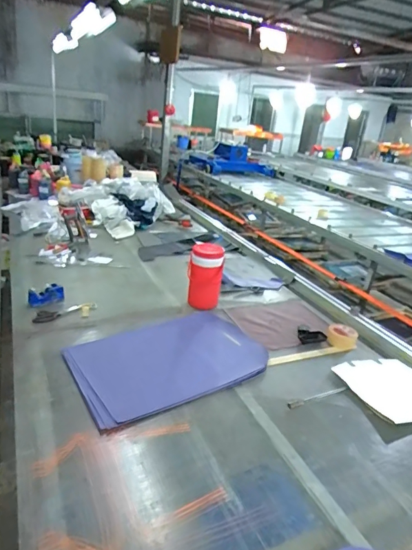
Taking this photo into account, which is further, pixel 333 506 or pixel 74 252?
pixel 74 252

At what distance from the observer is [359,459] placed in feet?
3.37

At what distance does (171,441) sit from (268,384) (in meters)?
0.38

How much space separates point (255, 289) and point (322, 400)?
0.82 m

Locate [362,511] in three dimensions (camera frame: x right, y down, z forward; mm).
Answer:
(353, 536, 907)

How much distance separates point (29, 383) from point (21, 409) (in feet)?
0.35

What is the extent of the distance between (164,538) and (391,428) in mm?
710

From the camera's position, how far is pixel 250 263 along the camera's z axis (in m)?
2.25

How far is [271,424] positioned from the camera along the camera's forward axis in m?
1.10

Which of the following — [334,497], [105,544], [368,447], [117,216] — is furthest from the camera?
[117,216]

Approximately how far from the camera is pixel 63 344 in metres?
1.38

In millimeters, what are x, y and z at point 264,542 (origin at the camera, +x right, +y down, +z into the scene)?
(118, 535, 800)

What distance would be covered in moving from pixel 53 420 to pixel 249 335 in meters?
0.74

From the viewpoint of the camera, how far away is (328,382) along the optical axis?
4.257 ft

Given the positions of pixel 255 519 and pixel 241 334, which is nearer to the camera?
pixel 255 519

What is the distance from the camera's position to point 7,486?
1.73 meters

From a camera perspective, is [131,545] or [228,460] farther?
[228,460]

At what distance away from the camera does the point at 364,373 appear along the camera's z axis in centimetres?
137.3

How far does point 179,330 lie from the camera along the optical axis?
1.46 metres

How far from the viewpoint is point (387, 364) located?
1.45 m

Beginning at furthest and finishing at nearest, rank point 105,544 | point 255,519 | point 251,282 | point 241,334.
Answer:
1. point 251,282
2. point 241,334
3. point 255,519
4. point 105,544

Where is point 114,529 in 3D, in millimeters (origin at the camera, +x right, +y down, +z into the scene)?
(-177, 494, 777)

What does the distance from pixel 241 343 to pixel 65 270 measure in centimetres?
110.6
